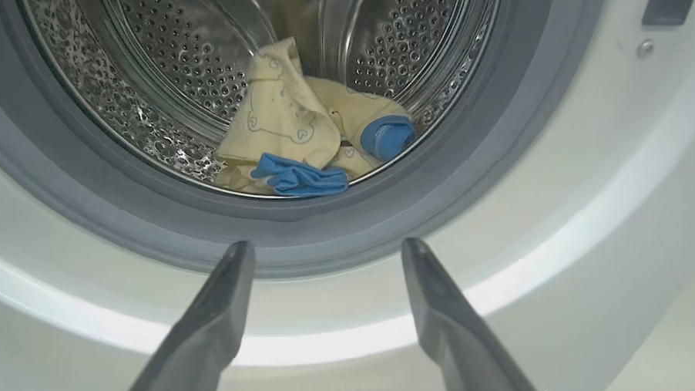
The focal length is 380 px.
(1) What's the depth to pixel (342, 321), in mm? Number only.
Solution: 263
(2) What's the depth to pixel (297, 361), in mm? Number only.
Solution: 268
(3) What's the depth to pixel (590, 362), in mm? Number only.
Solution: 273
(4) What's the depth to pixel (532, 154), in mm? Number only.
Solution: 198
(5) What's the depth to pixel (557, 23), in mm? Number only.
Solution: 175
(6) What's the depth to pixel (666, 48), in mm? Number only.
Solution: 162
